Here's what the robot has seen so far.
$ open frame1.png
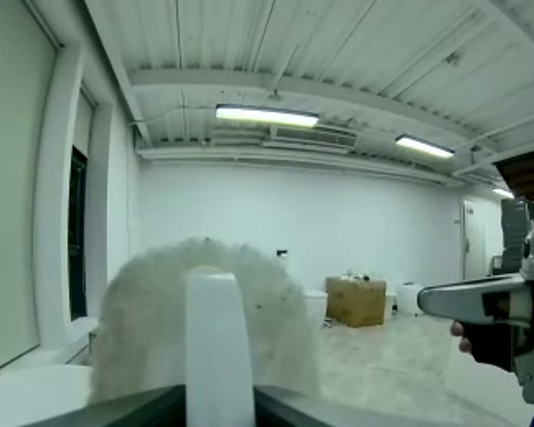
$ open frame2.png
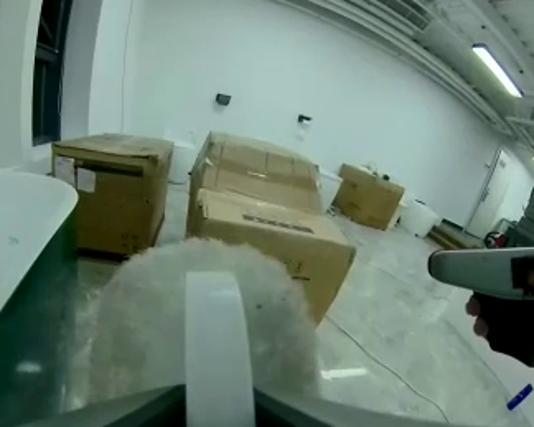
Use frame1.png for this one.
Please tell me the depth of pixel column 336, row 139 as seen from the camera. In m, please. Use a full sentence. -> The camera sees pixel column 336, row 139 at a depth of 3.41 m.
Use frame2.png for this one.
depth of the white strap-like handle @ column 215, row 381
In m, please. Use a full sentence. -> From the lens, the white strap-like handle @ column 215, row 381 is about 0.07 m away.
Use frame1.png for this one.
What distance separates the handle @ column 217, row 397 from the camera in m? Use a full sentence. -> The distance from the camera to the handle @ column 217, row 397 is 0.06 m.
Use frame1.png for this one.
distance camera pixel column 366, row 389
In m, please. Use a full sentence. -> The estimated depth of pixel column 366, row 389 from the camera is 1.53 m.
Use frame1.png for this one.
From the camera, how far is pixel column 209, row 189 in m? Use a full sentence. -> The distance between the camera and pixel column 209, row 189 comes out to 3.53 m.
